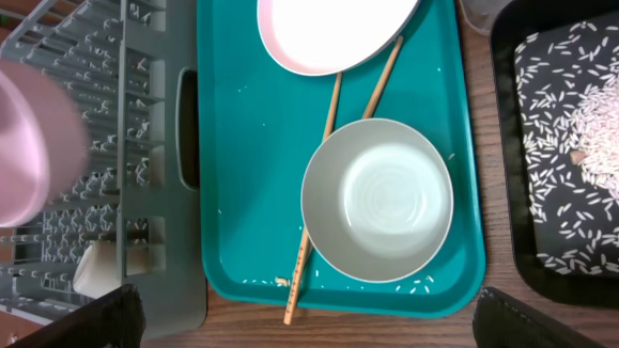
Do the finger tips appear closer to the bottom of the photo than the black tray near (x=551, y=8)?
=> Yes.
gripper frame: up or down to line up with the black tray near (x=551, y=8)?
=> Up.
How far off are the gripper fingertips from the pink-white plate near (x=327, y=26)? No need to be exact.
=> ~30 cm.
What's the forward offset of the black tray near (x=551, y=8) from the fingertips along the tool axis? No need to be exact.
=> ~17 cm.
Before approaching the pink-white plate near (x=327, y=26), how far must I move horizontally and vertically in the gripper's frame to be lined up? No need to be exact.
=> 2 cm to the right, then 7 cm up.
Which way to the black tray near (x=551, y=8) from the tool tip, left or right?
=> Right.
